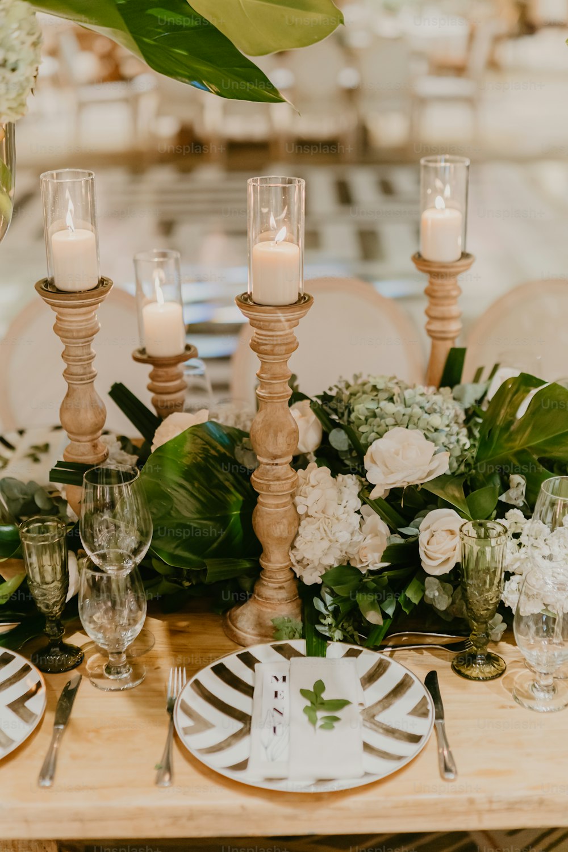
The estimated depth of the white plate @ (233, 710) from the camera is 1.48 m.
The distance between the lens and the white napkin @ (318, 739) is 1.44 m.
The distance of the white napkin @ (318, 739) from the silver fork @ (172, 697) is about 0.18 m.
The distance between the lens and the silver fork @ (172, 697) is 1.51 m.
